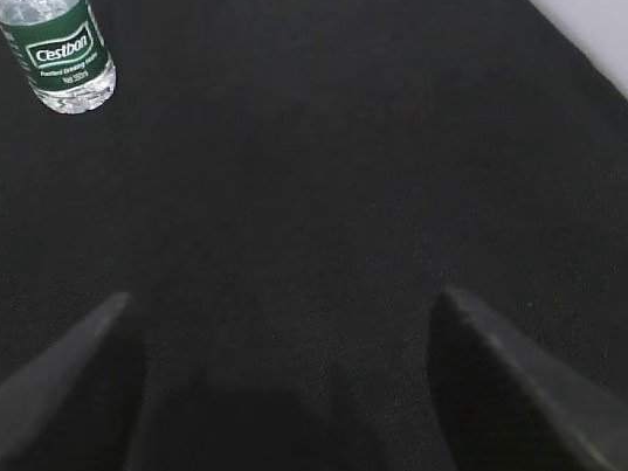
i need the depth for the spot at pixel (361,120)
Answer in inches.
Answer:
15.1
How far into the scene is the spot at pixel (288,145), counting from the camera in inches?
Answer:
14.7
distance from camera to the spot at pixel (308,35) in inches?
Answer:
17.0
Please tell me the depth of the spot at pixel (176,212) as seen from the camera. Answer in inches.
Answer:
13.7
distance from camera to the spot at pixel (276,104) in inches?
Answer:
15.5
